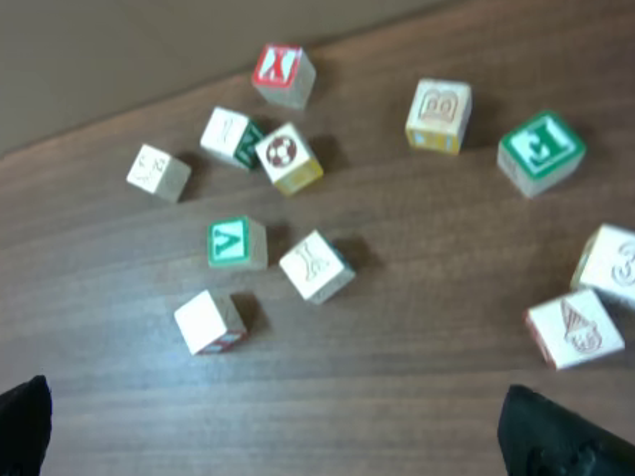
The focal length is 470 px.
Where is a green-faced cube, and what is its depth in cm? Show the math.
Position in the image: (540, 151)
Edges: (521, 127), (559, 180)
Apparent size = √((559 − 521)² + (180 − 127)²) = 65 px
Physical size ≈ 3.5 cm
Distance = focal length × physical size ÷ apparent size = 470 × 3.5 ÷ 65 = 25.3 cm
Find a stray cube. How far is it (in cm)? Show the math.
Position in the image: (627, 259)
Edges: (612, 300), (634, 233)
Apparent size = √((634 − 612)² + (300 − 233)²) = 71 px
Physical size ≈ 3.3 cm
Distance = focal length × physical size ÷ apparent size = 470 × 3.3 ÷ 71 = 21.8 cm
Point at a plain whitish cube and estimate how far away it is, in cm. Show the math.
Position in the image: (316, 268)
Edges: (296, 245), (335, 293)
Apparent size = √((335 − 296)² + (293 − 245)²) = 62 px
Physical size ≈ 3.8 cm
Distance = focal length × physical size ÷ apparent size = 470 × 3.8 ÷ 62 = 28.8 cm
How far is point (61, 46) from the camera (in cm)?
32.3
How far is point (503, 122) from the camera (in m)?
0.278
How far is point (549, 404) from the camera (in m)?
0.081
